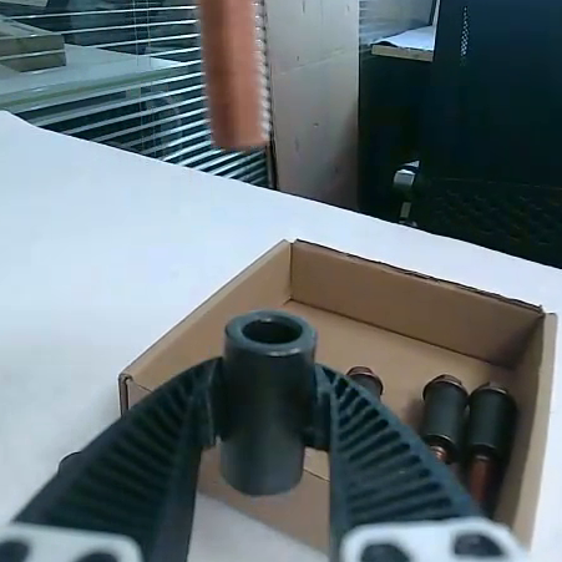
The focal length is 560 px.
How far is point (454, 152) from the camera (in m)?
0.733
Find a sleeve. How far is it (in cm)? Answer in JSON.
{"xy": [268, 361], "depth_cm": 11.2}
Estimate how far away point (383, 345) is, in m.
0.313
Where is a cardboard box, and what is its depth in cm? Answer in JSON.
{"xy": [410, 302], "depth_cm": 31.4}
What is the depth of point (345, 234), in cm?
43.2
